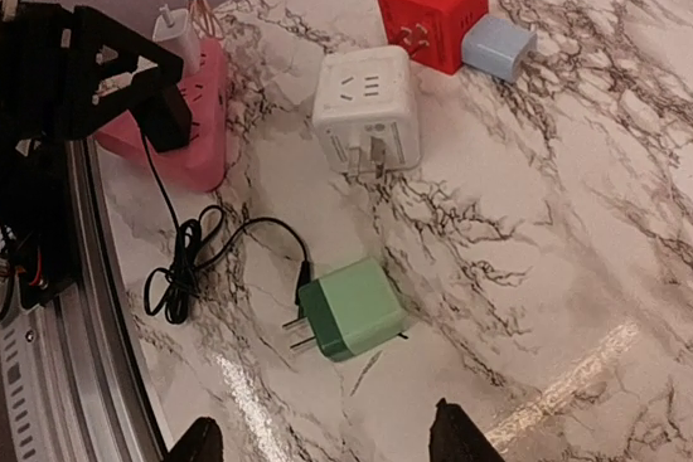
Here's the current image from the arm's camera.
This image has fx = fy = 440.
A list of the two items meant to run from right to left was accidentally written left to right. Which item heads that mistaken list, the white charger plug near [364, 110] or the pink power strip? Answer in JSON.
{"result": "the pink power strip"}
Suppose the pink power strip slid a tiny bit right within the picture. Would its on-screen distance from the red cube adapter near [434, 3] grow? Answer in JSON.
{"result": "no"}
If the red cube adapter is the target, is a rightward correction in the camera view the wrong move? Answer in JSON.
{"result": "no"}
